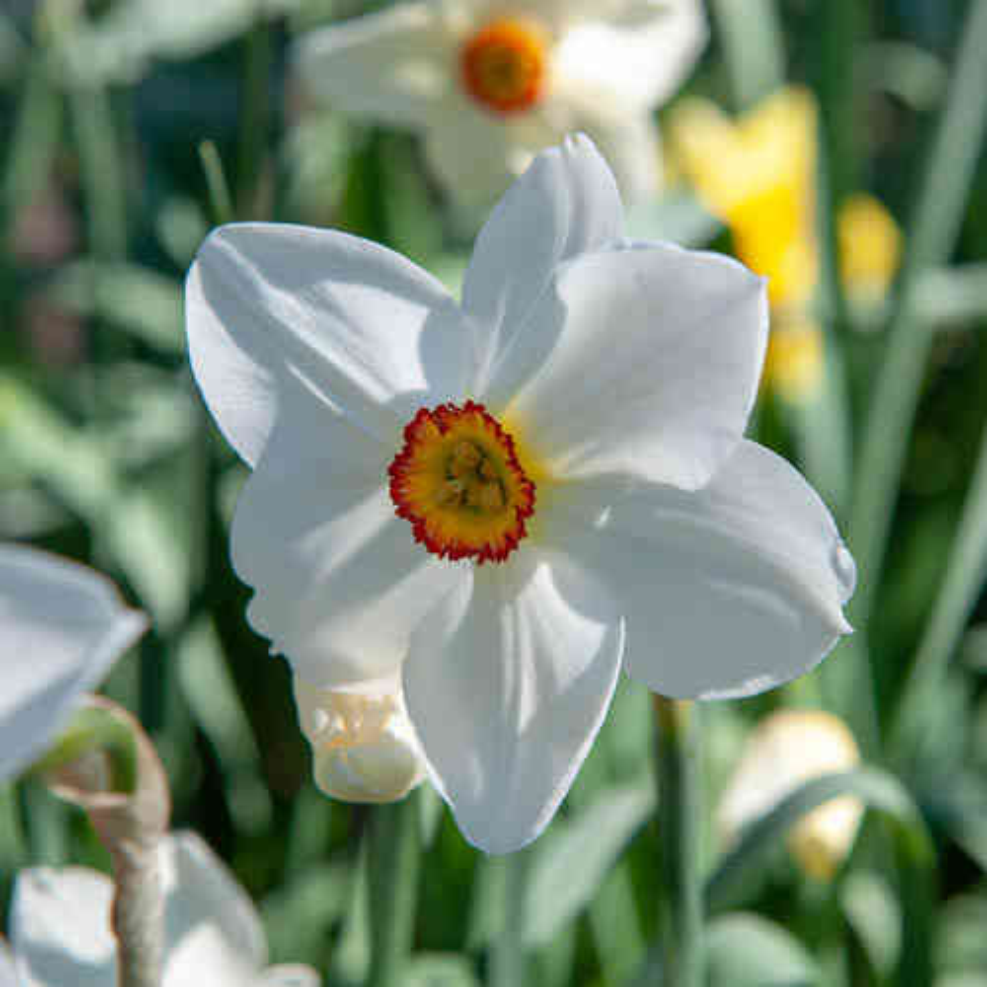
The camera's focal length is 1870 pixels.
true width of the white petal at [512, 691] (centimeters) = 2.0
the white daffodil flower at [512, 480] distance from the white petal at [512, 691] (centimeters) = 2.2
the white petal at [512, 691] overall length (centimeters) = 2.9
